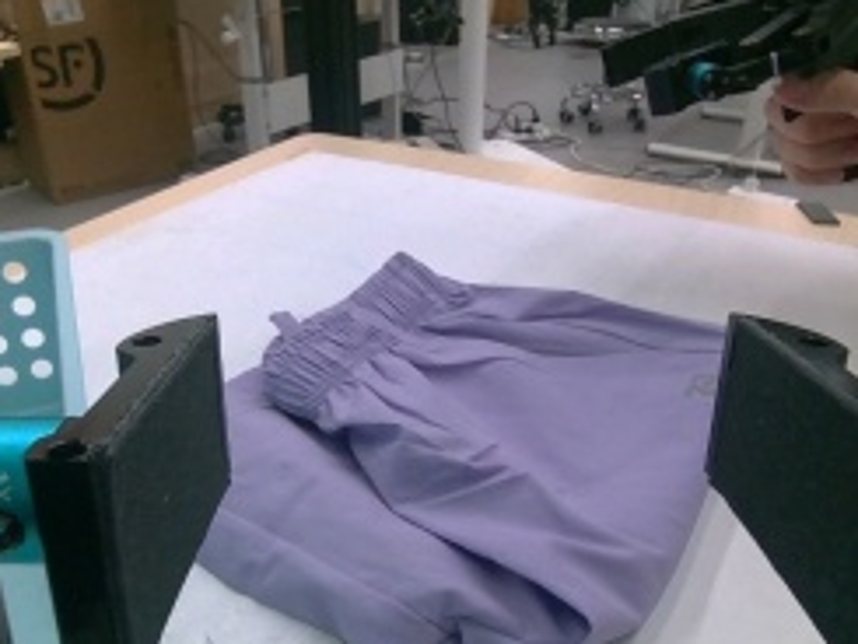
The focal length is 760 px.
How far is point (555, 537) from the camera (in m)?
0.247
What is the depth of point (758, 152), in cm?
274.7
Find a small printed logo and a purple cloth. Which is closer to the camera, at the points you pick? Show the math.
Small printed logo: pixel (71, 61), depth ≈ 233.0 cm
Purple cloth: pixel (460, 505), depth ≈ 26.5 cm
Depths: 26.5 < 233.0
Answer: purple cloth
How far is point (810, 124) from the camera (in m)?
0.381
